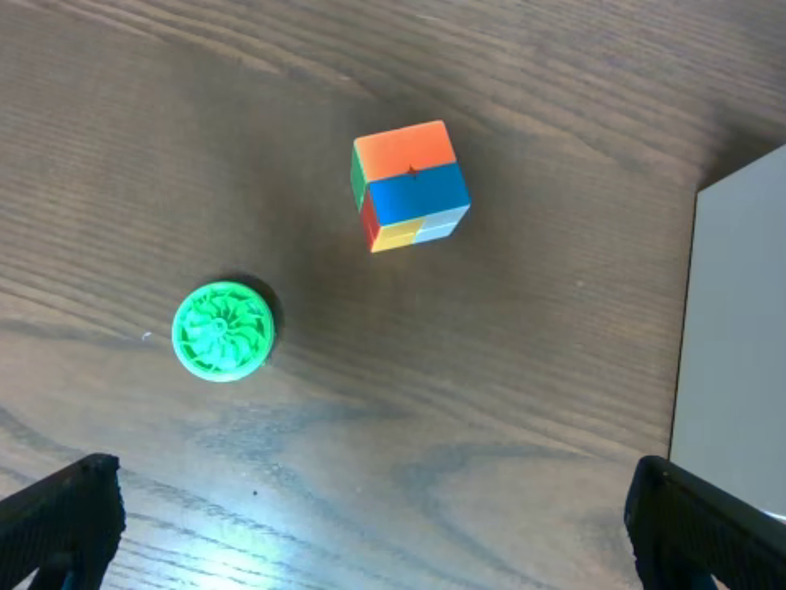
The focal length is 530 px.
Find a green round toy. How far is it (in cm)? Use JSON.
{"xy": [223, 328], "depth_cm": 27.2}
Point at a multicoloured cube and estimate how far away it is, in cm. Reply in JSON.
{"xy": [408, 182], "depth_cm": 27.0}
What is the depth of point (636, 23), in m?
0.361
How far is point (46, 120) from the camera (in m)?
0.310
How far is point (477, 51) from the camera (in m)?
0.345
